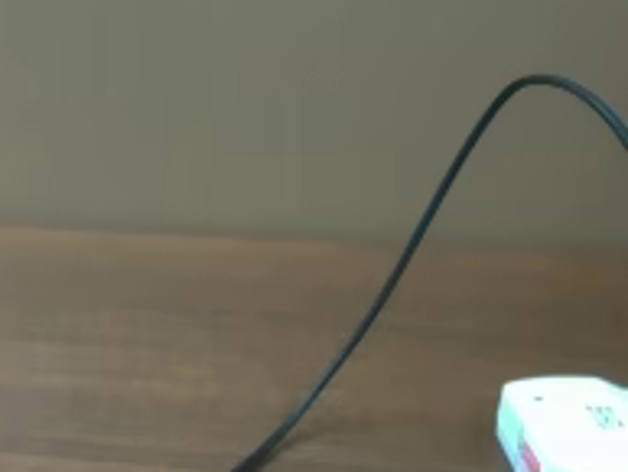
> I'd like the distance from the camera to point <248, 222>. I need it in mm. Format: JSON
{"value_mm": 652}
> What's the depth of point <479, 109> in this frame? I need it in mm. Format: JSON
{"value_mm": 620}
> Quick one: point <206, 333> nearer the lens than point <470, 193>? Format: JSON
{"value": true}
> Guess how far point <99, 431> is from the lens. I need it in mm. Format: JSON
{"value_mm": 450}
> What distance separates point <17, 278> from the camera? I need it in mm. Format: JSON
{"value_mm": 581}
